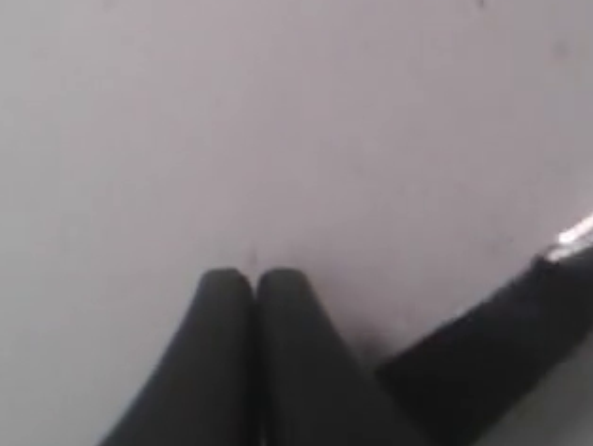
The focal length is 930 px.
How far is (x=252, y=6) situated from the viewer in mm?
126

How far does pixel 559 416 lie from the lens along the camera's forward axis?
0.399ft

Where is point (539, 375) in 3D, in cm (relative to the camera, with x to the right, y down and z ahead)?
(3.0, 1.9, 12.1)

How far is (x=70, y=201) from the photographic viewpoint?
0.136m

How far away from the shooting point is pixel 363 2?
0.400 ft

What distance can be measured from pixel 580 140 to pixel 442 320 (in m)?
0.029

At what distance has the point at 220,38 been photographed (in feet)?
0.418

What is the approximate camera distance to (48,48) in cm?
13.4

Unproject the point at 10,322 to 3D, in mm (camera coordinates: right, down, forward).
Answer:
(-43, 15, 140)

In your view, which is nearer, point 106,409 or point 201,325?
point 201,325

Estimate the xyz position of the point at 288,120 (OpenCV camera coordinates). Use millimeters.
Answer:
(-1, -14, 126)

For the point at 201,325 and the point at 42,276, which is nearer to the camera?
the point at 201,325

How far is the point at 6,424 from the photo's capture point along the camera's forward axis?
14.1 centimetres

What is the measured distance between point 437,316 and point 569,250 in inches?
0.73

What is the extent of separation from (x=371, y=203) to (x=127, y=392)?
0.149ft

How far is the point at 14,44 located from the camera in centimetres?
13.5

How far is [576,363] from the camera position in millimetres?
121

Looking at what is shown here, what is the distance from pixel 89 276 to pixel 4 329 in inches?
0.65

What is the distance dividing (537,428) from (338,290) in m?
0.030

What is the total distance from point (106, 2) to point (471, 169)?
0.056 meters
